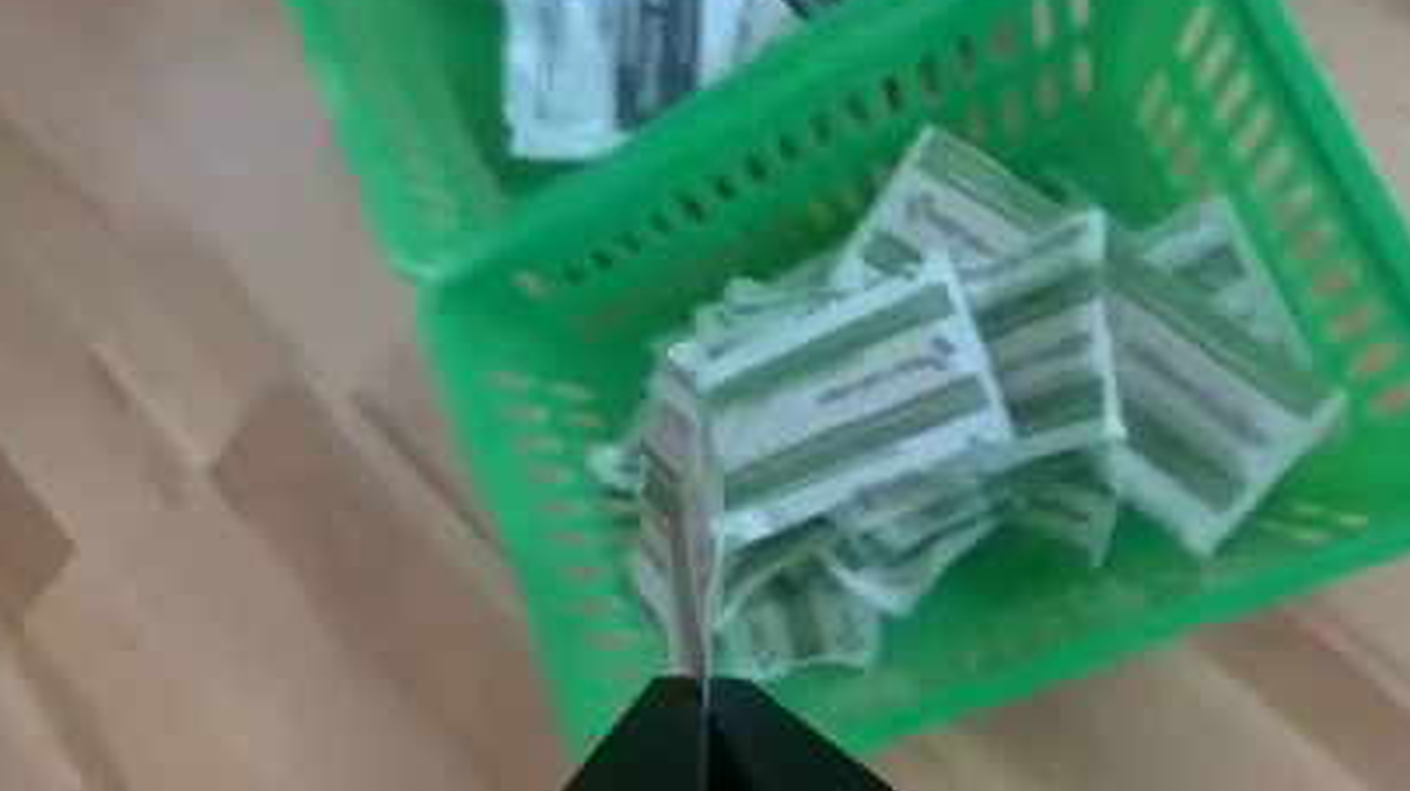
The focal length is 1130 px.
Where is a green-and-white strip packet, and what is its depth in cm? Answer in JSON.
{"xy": [1226, 407], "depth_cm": 19.2}
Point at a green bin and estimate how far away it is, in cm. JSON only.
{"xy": [1100, 50], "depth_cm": 21.3}
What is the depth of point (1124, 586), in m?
0.199
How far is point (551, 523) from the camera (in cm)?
21.9
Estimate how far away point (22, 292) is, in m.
0.334
